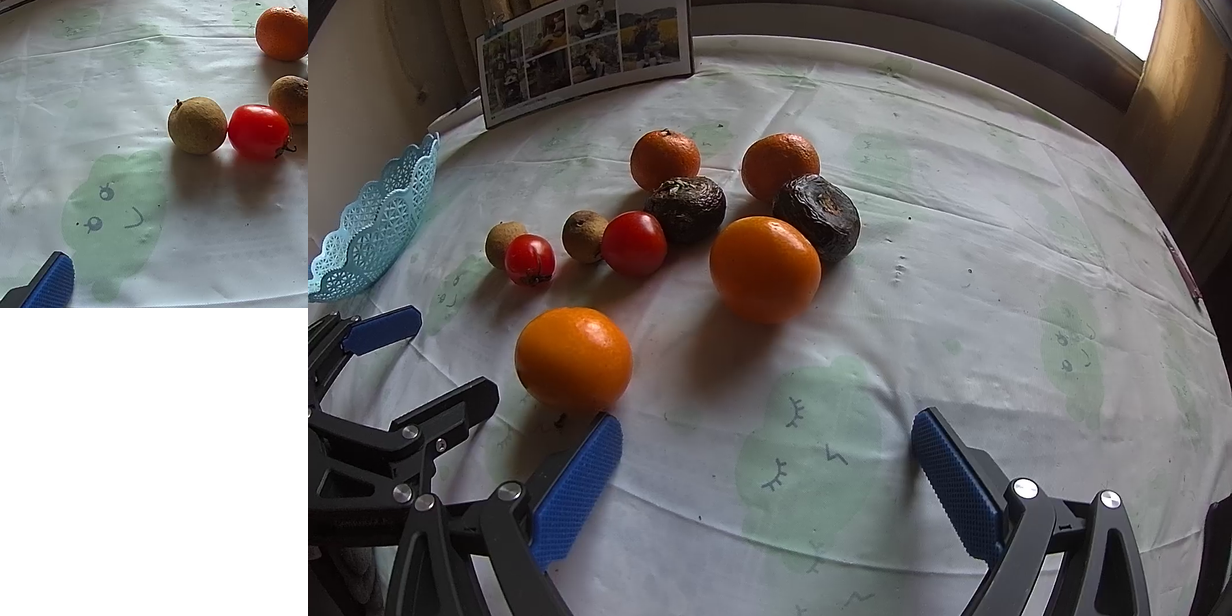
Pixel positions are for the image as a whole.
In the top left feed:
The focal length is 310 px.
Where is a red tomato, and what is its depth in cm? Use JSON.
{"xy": [258, 132], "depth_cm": 12.8}
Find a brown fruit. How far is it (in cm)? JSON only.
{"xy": [198, 125], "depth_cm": 12.9}
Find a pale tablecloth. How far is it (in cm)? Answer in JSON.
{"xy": [49, 122], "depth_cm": 15.9}
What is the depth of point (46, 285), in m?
0.089
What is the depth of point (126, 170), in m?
0.139
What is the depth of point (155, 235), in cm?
12.1
